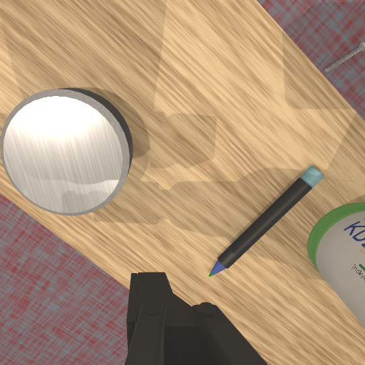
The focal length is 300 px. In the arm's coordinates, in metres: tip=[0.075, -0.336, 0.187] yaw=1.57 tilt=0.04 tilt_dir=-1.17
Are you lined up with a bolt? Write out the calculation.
Bolt: at (361, 47)
Where the gripper would land: (92, 196)
Gap right in the image ≈ 0.176 m
Gap up in the image ≈ 0.091 m
Image right, in the arm's axes = (cos(yaw), sin(yaw)) = (cos(1.57), sin(1.57)) = (0.001, 1.000)
Image up, in the arm's axes = (-sin(yaw), cos(yaw)) = (-1.000, 0.001)
Move = gap right · image right + gap up · image up = 0.176 · (0.001, 1.000) + 0.091 · (-1.000, 0.001) = (-0.091, 0.176) m
New position = tip + move = (0.075, -0.336) + (-0.091, 0.176) = (-0.016, -0.160) m
Distance to move = √((-0.091)² + 0.176²) = 0.198 m
Lined up (within 0.02 m)? 0.198 ≥ 0.02, so no
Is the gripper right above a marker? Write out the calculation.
Marker: at (268, 219)
Where the gripper would land: (92, 196)
Gap right in the image ≈ 0.128 m
Gap up in the image ≈ -0.028 m
Image right, in the arm's axes = (cos(yaw), sin(yaw)) = (cos(1.57), sin(1.57)) = (0.001, 1.000)
Image up, in the arm's axes = (-sin(yaw), cos(yaw)) = (-1.000, 0.001)
Move = gap right · image right + gap up · image up = 0.128 · (0.001, 1.000) + (-0.028) · (-1.000, 0.001) = (0.028, 0.128) m
New position = tip + move = (0.075, -0.336) + (0.028, 0.128) = (0.103, -0.208) m
Distance to move = √(0.028² + 0.128²) = 0.131 m
Lined up (within 0.02 m)? 0.131 ≥ 0.02, so no
